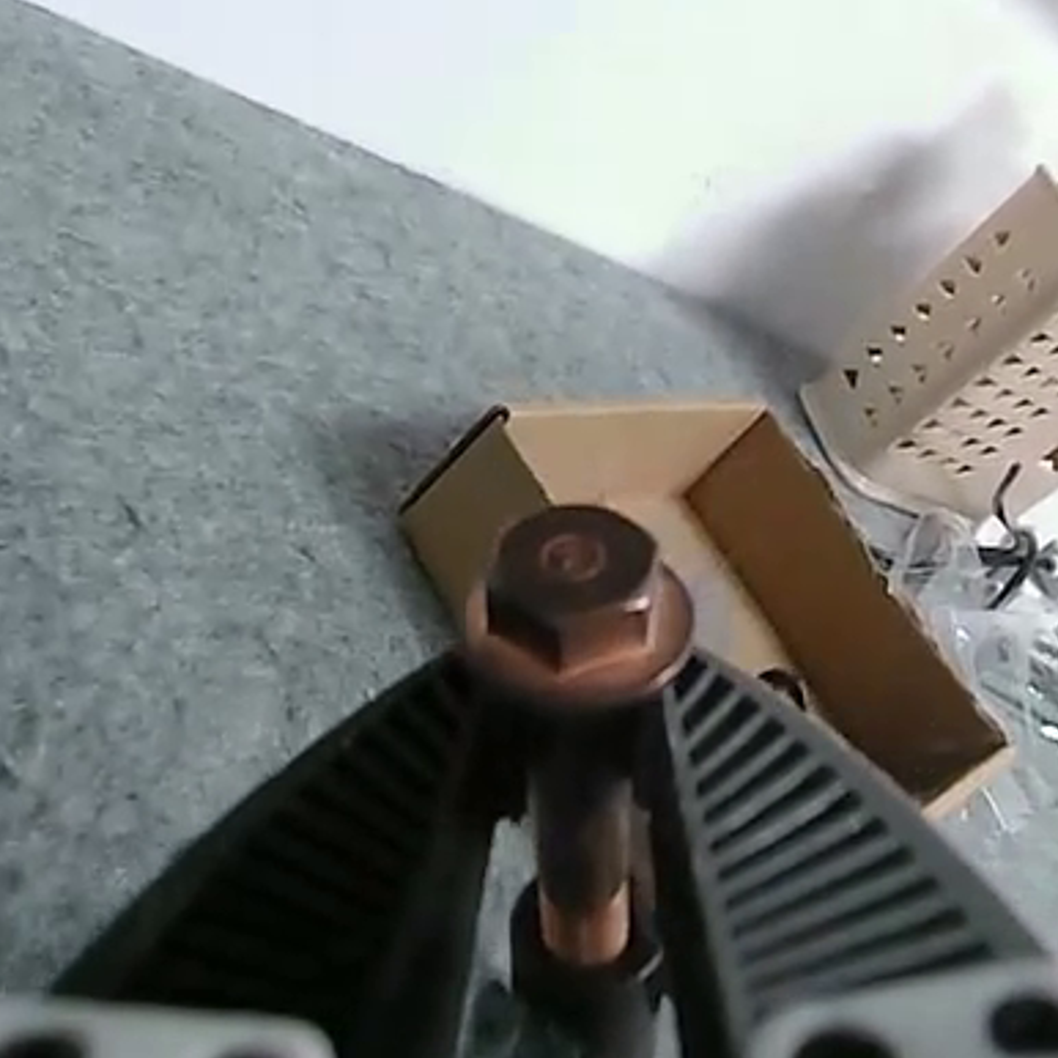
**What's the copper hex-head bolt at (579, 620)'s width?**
About 0.8 inches.

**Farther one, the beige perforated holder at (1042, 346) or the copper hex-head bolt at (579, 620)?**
The beige perforated holder, I'd say.

